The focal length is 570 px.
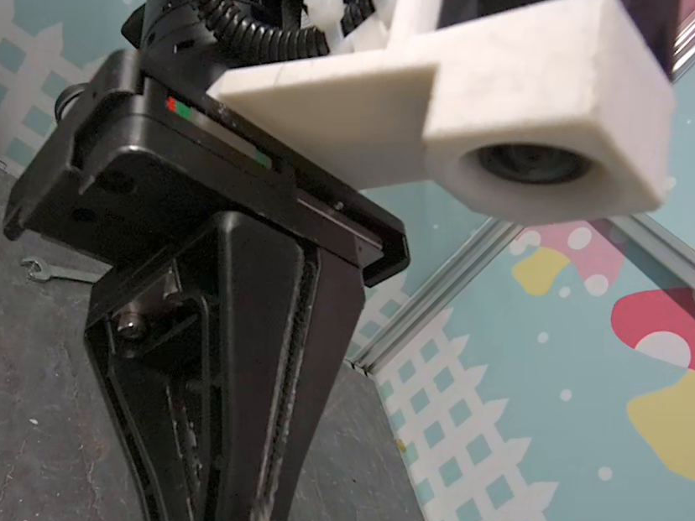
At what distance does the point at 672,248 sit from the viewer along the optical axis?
2.298 ft

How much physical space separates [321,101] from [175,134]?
3.2 cm

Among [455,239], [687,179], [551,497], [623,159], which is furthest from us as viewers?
[455,239]

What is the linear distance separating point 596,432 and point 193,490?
26.03 inches

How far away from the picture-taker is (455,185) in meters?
0.107

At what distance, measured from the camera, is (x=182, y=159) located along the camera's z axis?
11.5cm

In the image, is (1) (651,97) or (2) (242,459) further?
(2) (242,459)

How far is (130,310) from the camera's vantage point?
0.137 m

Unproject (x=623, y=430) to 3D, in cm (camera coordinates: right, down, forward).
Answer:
(29.4, 17.4, 67.6)

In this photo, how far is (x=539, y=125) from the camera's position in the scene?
0.280ft

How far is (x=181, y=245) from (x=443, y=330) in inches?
32.63

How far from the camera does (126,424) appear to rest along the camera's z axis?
136mm

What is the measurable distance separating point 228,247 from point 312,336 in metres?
0.029

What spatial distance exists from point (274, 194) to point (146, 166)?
0.032m

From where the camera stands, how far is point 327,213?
0.488 ft

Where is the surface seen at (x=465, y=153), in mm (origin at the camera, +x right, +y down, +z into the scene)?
(18, -17, 96)

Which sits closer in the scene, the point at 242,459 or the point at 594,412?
the point at 242,459

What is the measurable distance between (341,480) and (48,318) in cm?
37.4

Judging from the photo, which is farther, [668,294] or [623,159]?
[668,294]

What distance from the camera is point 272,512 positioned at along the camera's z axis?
11.6cm

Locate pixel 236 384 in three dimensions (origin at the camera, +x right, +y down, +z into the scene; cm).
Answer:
(-2.4, 2.4, 11.5)

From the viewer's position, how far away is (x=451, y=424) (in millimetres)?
835

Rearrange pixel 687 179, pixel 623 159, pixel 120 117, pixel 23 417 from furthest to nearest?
pixel 687 179, pixel 23 417, pixel 120 117, pixel 623 159
